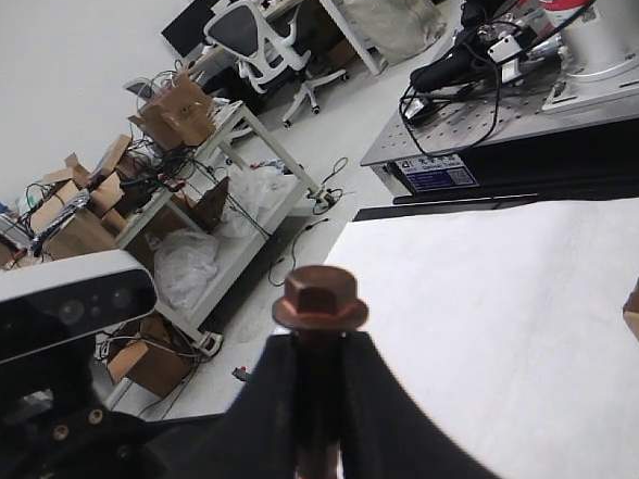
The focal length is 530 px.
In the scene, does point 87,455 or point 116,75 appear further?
point 116,75

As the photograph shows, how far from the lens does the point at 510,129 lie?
0.658 metres

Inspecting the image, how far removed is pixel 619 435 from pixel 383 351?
268 millimetres

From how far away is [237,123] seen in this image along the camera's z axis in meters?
2.269

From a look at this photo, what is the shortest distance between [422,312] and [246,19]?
321.7 centimetres

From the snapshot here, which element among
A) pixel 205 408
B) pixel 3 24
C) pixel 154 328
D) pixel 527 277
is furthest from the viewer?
pixel 3 24

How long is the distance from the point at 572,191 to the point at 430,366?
25.9cm

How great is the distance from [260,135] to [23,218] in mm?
1171

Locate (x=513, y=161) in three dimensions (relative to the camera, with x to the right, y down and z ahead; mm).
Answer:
(245, -99, 673)

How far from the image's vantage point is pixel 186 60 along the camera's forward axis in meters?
3.936

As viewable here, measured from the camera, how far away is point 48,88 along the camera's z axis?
3.471 m

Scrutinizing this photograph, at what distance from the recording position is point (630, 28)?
561mm

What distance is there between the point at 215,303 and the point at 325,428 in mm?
2353

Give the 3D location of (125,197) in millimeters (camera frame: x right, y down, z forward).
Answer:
(-786, -172, 2159)

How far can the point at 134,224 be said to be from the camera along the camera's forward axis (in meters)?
2.091

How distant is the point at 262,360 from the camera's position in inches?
4.28

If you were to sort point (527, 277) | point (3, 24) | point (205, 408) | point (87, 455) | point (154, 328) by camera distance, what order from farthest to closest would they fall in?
point (3, 24), point (154, 328), point (205, 408), point (527, 277), point (87, 455)

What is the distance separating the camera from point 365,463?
8.4cm

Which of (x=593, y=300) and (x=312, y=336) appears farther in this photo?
(x=593, y=300)

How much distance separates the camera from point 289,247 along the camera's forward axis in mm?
2517

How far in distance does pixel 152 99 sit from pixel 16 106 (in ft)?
5.735

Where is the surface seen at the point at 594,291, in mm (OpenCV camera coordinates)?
(251, 47, 490)

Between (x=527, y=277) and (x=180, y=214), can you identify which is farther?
(x=180, y=214)
